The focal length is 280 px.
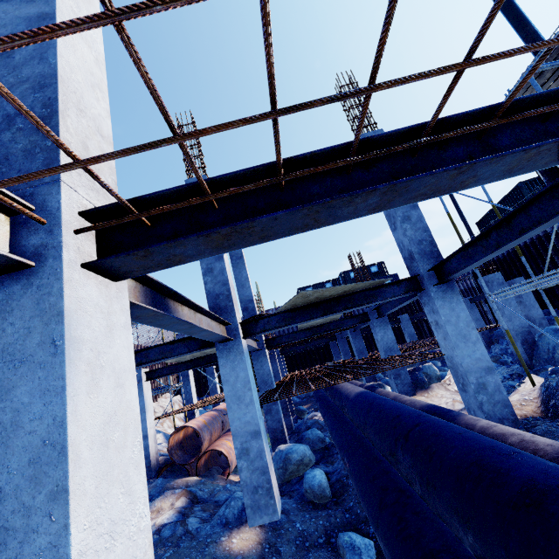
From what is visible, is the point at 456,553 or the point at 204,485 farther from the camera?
the point at 204,485

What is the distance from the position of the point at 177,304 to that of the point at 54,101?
2.51 m

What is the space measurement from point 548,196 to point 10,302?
5343 mm

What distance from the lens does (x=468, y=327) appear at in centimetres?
606

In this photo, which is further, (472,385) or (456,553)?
(472,385)

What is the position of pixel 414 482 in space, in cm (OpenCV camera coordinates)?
(108, 163, 224)

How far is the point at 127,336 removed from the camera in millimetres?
1919

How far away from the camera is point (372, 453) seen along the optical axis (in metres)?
3.96

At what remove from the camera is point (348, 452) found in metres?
4.50

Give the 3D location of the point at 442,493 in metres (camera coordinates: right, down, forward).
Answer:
(1.05, 1.38, 1.79)

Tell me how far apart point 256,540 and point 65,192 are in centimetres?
707

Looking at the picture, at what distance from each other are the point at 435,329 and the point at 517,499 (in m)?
5.84

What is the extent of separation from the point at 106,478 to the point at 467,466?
2030 mm

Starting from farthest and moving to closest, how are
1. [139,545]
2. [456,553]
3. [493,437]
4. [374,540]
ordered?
[374,540] → [493,437] → [456,553] → [139,545]

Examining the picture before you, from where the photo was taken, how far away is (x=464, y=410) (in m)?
7.18

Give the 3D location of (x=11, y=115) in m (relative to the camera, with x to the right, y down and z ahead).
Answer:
(-1.76, -1.08, 1.84)

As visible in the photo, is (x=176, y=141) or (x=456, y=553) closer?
(x=176, y=141)

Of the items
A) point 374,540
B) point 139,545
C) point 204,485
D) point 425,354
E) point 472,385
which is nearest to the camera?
point 139,545

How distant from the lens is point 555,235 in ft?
51.5

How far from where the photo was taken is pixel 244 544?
5520 mm

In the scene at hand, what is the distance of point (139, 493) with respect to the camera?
163 centimetres

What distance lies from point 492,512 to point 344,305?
5318 mm

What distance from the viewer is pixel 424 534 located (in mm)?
2137
